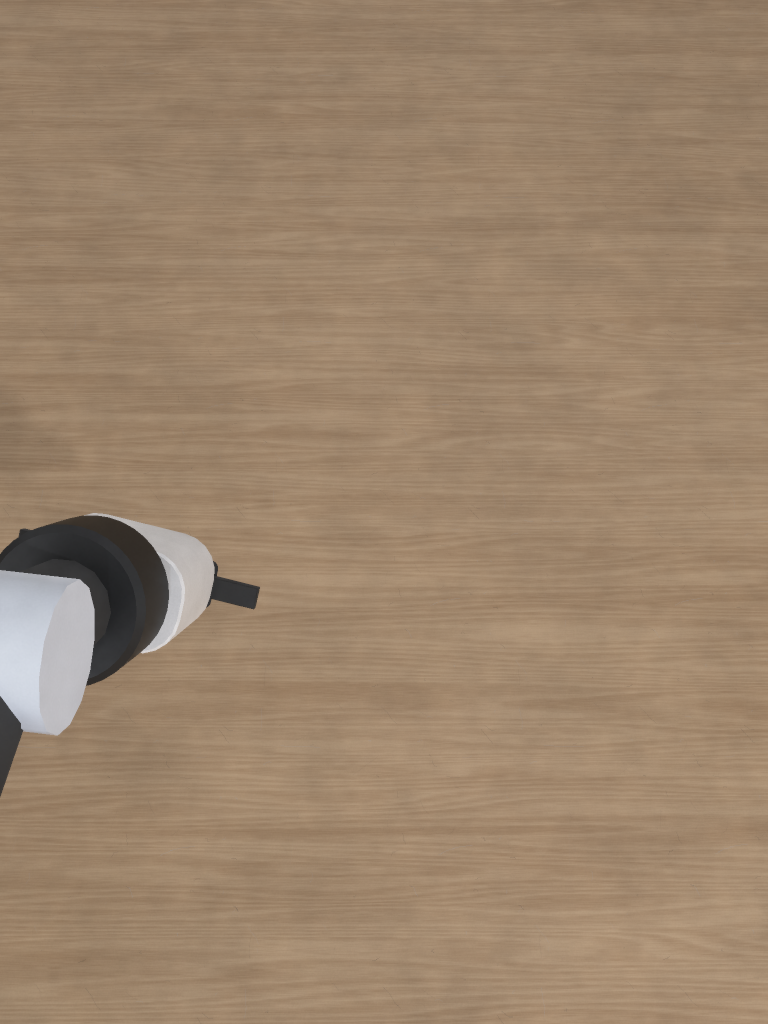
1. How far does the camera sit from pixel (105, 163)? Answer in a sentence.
In camera coordinates, pixel (105, 163) has a depth of 38.8 inches.
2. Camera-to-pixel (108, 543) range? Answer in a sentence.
Seen from the camera, pixel (108, 543) lies at a depth of 17.1 inches.
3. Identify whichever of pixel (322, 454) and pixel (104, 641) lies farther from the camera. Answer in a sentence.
Depth comparison of pixel (322, 454) and pixel (104, 641): the farther is pixel (322, 454).
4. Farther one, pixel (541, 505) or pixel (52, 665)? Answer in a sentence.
For pixel (541, 505) versus pixel (52, 665), the deeper object is pixel (541, 505).
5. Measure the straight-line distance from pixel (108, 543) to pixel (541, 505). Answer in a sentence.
The direct distance between pixel (108, 543) and pixel (541, 505) works out to 16.9 inches.
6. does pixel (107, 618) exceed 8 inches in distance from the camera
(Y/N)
Y
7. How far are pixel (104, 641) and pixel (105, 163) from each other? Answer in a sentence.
The distance from pixel (104, 641) to pixel (105, 163) is 26.7 inches.
